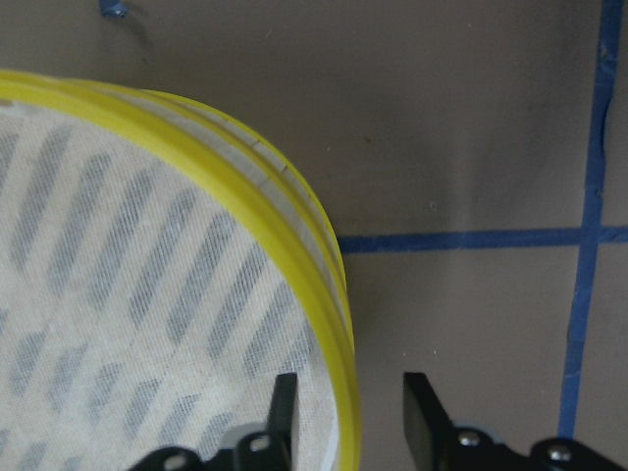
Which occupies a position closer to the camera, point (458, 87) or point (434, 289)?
point (458, 87)

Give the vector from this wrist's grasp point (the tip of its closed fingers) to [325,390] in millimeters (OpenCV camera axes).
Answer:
(-8, 0, 9)

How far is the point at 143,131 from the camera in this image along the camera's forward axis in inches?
4.76

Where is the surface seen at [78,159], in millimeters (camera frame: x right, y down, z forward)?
(-81, -26, 156)

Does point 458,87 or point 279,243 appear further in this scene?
point 458,87

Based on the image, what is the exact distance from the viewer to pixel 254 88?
0.232m

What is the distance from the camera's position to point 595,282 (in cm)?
25.4

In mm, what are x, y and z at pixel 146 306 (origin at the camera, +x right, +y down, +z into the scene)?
(-63, 27, 171)

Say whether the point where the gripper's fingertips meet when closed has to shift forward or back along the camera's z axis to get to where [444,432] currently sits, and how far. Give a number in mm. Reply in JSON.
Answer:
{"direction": "back", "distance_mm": 43}

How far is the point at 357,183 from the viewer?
9.55 inches

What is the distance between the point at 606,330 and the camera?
0.261 meters

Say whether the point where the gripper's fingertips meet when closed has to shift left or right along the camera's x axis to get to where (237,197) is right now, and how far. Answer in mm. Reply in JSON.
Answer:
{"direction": "left", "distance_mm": 32}

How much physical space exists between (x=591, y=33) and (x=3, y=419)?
316mm

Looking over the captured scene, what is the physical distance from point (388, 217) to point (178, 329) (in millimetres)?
126

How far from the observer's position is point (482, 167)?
23.9cm

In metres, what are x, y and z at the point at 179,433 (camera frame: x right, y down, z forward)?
(-0.055, 0.079, 0.183)

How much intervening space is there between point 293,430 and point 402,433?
0.176m

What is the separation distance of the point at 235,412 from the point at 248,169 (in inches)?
3.95

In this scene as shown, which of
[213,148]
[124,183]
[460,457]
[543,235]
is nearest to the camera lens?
[460,457]

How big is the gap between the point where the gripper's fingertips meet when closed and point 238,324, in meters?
0.048

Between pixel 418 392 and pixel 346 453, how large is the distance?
0.100 feet

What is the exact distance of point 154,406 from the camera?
0.593 feet

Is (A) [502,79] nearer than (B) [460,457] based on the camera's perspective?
No

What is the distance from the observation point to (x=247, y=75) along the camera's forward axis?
0.755ft

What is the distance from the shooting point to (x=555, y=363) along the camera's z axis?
0.267 meters

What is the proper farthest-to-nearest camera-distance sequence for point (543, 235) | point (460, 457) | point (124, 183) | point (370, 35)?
point (543, 235)
point (370, 35)
point (124, 183)
point (460, 457)
